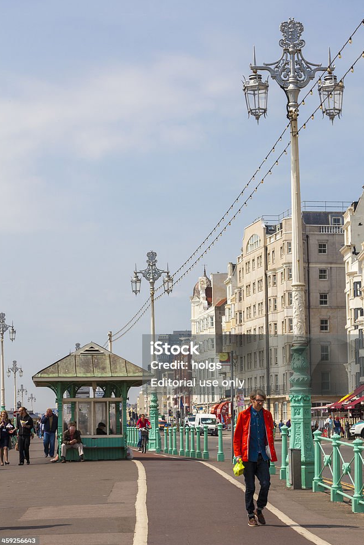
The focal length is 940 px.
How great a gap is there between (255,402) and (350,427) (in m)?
52.7

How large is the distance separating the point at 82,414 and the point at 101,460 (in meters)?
1.54

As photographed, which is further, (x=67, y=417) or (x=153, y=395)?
(x=153, y=395)

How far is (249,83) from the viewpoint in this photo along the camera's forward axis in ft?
62.5

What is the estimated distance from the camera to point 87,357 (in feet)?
99.5

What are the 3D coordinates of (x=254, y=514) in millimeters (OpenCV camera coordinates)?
(906, 3028, 11802)

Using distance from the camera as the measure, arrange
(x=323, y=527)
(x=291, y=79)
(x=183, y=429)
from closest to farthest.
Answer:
(x=323, y=527)
(x=291, y=79)
(x=183, y=429)

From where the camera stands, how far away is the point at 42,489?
1863 centimetres

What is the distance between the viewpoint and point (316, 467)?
1666cm

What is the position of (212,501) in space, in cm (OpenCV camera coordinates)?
(48, 362, 1492)

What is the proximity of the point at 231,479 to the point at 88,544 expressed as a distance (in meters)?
10.1

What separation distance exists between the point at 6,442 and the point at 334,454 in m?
17.2

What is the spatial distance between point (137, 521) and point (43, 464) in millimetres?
17325

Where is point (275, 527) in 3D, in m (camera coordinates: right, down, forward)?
(1.16, 3.16, 11.70)

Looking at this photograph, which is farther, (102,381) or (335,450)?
(102,381)

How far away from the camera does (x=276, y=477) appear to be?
2104cm

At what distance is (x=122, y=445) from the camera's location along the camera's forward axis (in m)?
29.5

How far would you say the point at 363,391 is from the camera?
65902 millimetres

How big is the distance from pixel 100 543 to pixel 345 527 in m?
3.31

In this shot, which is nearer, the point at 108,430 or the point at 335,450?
the point at 335,450

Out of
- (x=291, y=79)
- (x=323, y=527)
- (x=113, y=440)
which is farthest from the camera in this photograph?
(x=113, y=440)

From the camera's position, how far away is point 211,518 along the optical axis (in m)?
12.5

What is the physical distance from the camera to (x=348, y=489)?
16.6 m
